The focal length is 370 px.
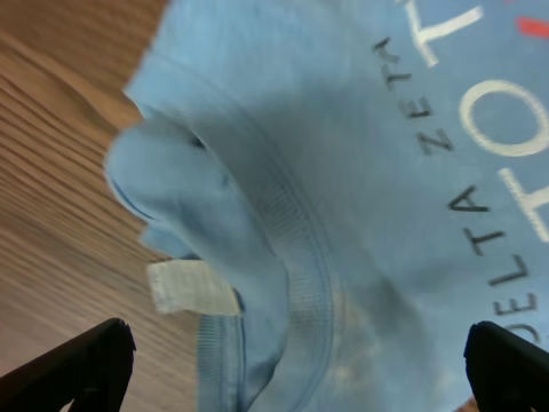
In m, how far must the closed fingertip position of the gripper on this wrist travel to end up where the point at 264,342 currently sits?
0.104

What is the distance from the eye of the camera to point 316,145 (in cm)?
18.6

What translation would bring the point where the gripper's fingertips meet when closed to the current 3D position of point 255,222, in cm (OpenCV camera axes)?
(-1.5, -2.6, 8.9)

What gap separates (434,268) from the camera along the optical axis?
18.7cm

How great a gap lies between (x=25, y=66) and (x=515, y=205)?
25.5 centimetres

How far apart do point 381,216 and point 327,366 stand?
3.21 inches

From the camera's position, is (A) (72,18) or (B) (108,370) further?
(A) (72,18)

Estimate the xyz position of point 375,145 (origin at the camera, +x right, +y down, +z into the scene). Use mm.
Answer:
(52, -31, 186)

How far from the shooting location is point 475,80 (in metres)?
0.182

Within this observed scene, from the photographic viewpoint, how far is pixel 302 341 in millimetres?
188

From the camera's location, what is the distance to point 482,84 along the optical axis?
182 mm

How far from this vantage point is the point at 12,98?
186mm

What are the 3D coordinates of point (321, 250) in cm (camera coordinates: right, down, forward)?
(2.4, 2.2, 18.6)

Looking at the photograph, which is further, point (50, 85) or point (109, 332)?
point (50, 85)

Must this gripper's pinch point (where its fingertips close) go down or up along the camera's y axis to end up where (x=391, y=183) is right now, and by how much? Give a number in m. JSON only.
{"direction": "up", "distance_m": 0.046}

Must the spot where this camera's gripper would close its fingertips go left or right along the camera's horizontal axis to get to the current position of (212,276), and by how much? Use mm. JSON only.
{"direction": "left", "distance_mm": 37}

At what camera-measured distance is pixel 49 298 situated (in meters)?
0.197

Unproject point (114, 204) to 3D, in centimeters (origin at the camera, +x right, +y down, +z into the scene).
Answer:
(-8.0, -0.1, 19.2)

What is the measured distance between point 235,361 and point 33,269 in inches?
4.44

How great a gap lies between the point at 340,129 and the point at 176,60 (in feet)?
0.286

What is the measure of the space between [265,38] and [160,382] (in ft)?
0.609

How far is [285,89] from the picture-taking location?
0.600ft

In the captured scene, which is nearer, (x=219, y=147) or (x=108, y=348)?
(x=108, y=348)

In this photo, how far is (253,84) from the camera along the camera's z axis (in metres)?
0.183

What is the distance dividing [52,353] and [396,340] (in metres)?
0.160
